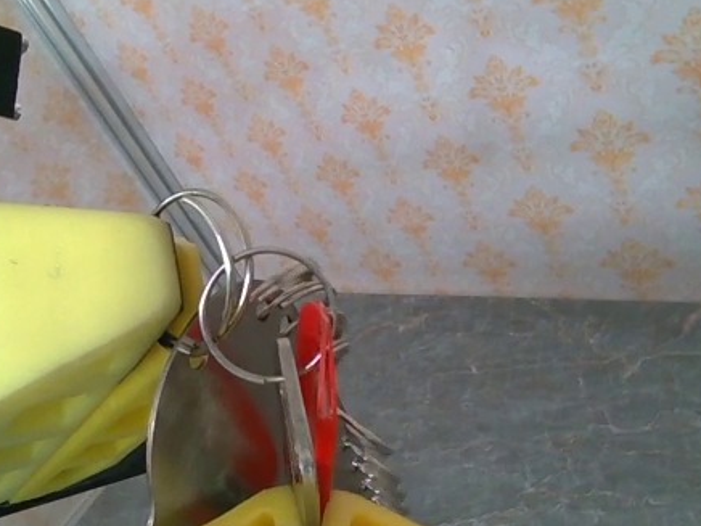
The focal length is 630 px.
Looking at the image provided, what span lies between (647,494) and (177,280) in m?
0.446

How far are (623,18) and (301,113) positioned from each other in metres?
0.319

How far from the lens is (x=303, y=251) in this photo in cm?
81.6

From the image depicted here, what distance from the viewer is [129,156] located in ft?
2.682

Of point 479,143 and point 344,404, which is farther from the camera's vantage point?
point 344,404

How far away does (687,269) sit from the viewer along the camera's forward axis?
1.799 ft

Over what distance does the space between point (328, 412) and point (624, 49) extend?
45.4cm

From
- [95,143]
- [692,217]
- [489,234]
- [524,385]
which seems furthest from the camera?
[95,143]

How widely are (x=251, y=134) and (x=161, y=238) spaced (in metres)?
0.652

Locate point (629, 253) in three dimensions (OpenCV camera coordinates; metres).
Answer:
(0.246, -0.008, 0.568)

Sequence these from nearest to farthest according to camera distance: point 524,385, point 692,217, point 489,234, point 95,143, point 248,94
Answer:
point 692,217
point 524,385
point 489,234
point 248,94
point 95,143

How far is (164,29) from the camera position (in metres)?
0.678

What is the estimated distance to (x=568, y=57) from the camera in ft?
1.587

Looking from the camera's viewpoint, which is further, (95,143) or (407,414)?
(95,143)

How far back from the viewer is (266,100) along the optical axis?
672mm

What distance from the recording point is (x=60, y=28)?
734mm

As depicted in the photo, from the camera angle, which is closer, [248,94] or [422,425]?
[422,425]

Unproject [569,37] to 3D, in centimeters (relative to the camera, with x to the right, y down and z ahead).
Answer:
(16.0, -16.5, 47.4)

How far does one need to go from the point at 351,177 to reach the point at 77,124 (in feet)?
1.185

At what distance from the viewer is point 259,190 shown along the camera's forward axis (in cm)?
78.0

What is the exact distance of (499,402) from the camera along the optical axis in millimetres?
557

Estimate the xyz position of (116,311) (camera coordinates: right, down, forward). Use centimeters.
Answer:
(-3.2, 0.7, 8.4)

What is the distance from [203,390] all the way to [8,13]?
776mm
